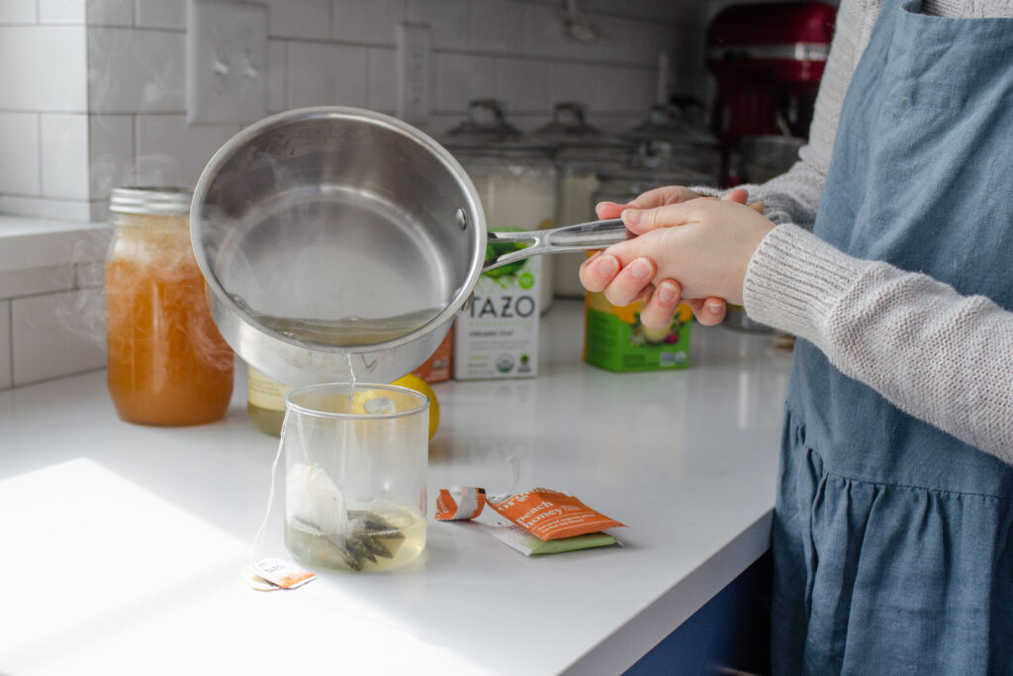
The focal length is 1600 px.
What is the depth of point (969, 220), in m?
0.908
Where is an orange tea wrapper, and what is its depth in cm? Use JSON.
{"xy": [534, 513], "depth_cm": 93.8}
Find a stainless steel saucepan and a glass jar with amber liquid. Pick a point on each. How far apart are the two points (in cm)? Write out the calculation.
Stainless steel saucepan: at (345, 243), depth ≈ 99.1 cm
Glass jar with amber liquid: at (160, 315), depth ≈ 110.1 cm
Offset across the image ≈ 14.5 cm
Depth offset = 110.1 − 99.1 = 11.0 cm
Total distance = √(offset across the image² + depth offset²) = √(14.5² + 11.0²) = 18.2 cm
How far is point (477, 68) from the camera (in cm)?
162.8
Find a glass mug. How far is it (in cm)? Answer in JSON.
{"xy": [354, 474], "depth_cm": 89.5}
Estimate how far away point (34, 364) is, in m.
1.221
